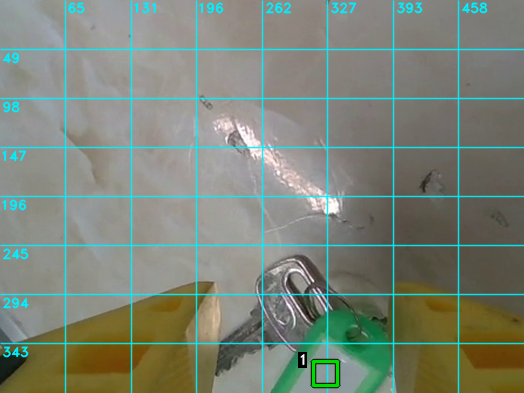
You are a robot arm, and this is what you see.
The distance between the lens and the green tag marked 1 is 12.4 centimetres.
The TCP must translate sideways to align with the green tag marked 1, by 0.6 centimetres right.
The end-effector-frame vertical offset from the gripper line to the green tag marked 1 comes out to 4.1 centimetres down.
